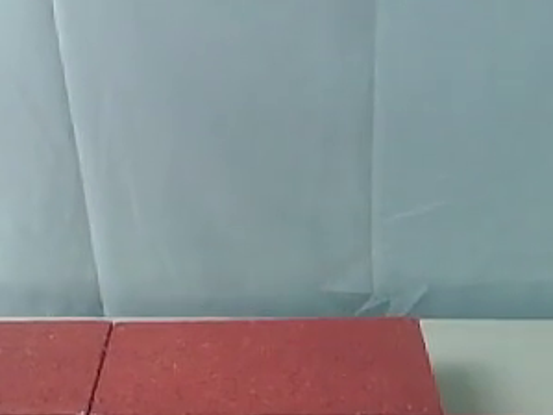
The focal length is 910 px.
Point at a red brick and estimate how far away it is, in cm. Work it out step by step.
Pixel: (213, 367)
Opposite edges: (104, 367), (430, 367)
Apparent size = 430 - 104 = 326 px
Real size ≈ 23.3 cm
Depth = focal length · real size / apparent size = 910 · 23.3 / 326 = 65.0 cm
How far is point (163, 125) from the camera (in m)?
0.733
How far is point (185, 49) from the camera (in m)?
0.697
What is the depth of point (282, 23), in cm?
67.5
